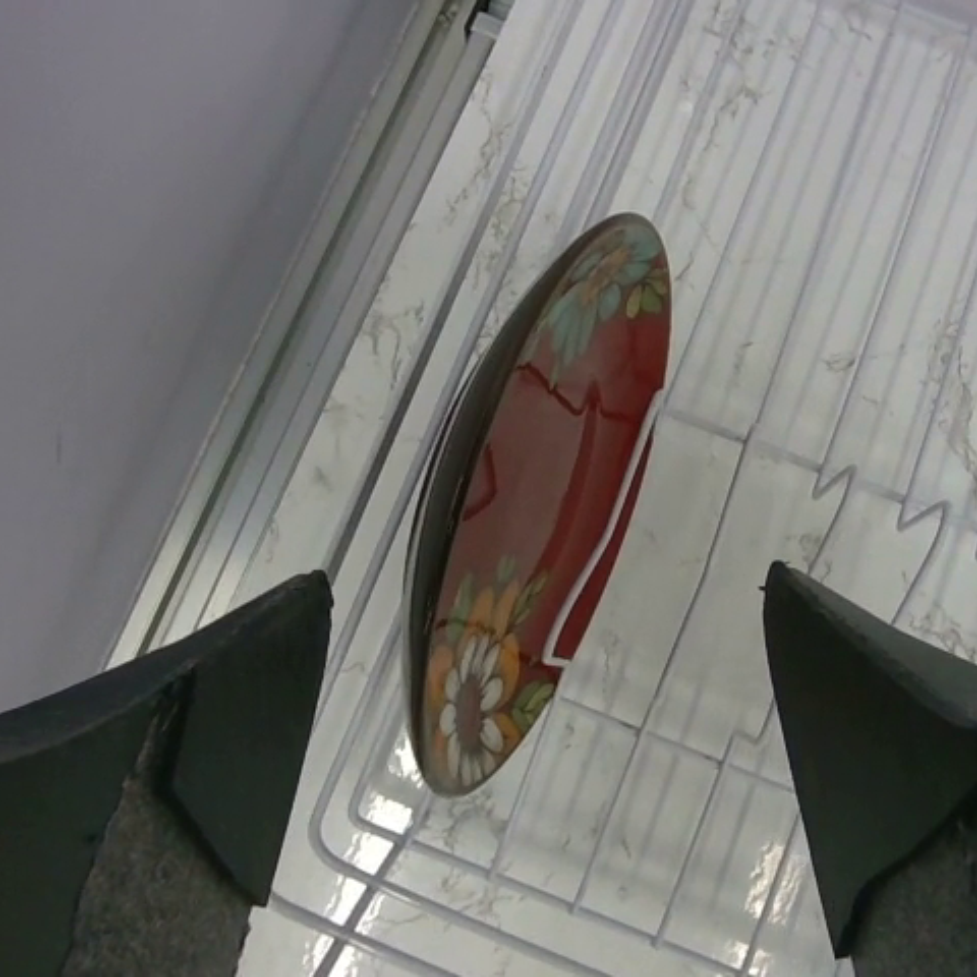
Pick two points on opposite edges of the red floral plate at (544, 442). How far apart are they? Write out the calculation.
Physical size ~ 13.7 cm
Edges: (431, 786), (621, 216)
Size in the image = sqrt((621 - 431)**2 + (786 - 216)**2) = 601 px
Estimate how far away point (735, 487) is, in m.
0.305
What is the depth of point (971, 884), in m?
0.074
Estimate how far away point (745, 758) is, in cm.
29.2
